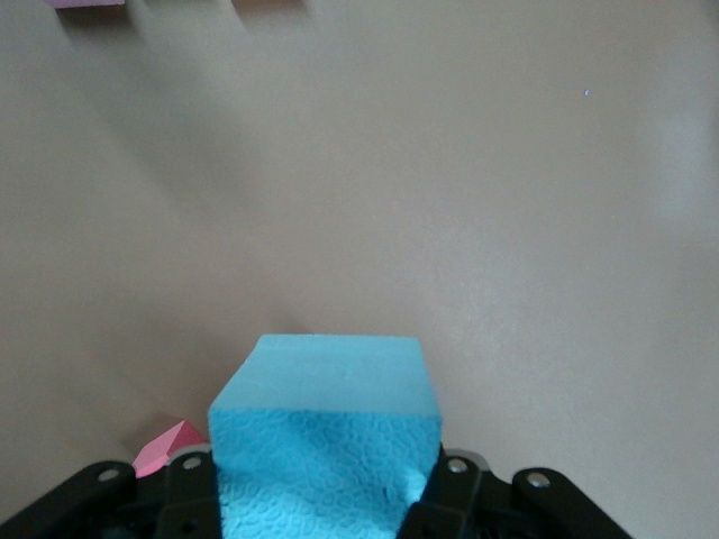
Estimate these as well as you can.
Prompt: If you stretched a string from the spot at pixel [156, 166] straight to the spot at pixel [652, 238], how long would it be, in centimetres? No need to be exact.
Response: approx. 51 centimetres

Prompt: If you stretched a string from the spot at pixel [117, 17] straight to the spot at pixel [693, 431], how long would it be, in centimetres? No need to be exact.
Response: approx. 77 centimetres

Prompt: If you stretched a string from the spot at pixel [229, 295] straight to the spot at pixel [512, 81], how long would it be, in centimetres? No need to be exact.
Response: approx. 35 centimetres

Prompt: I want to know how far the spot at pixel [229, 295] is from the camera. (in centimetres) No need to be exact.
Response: approx. 44 centimetres

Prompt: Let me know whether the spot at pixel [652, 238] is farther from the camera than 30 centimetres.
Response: yes

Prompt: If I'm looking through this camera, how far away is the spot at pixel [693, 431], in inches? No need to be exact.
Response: approx. 21 inches

